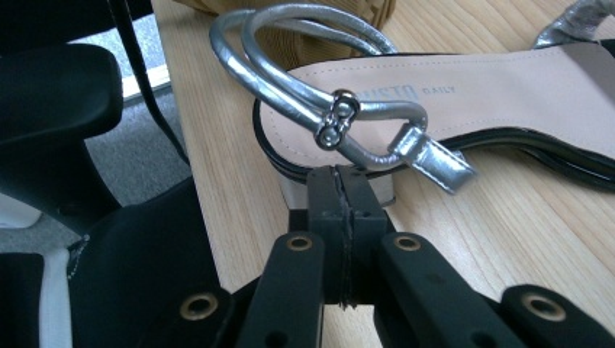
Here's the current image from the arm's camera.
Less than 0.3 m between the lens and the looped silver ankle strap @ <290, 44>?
yep

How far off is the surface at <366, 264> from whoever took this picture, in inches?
That's 2.9 in.

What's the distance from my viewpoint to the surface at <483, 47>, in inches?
The depth is 7.5 in.

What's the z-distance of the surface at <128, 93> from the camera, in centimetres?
Somewhere near 100.5 cm.

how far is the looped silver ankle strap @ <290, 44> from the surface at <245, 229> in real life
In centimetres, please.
roughly 8.9 cm

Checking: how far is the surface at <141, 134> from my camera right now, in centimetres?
The surface at <141, 134> sits about 96.0 cm away.

